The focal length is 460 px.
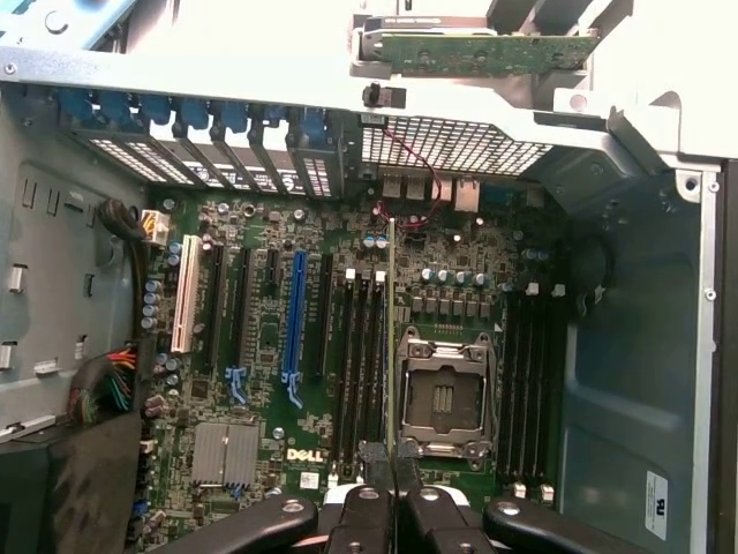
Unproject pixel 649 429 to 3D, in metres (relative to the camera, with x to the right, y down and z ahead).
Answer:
(0.154, 0.081, 0.245)

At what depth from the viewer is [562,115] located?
223 millimetres

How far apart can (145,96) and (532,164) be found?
0.230 meters

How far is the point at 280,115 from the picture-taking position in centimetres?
23.7

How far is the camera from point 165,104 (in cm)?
23.1

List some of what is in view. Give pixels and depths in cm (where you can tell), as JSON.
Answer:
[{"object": "motherboard", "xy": [231, 345], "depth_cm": 34.2}, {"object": "processor socket", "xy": [443, 398], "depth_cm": 34.1}, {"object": "ram", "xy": [390, 336]}]

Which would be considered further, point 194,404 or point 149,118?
point 194,404

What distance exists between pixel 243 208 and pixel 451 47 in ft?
0.624

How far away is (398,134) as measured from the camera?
26.5 centimetres

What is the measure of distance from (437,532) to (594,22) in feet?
1.127

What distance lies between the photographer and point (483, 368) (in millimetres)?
340

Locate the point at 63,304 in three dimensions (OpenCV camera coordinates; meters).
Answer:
(-0.177, 0.013, 0.262)

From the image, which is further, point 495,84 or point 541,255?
point 495,84

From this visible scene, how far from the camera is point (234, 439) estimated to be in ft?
1.082

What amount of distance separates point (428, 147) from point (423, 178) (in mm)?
57

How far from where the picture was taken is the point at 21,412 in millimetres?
233

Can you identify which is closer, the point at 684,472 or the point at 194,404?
the point at 684,472

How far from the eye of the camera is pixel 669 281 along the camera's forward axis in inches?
9.45
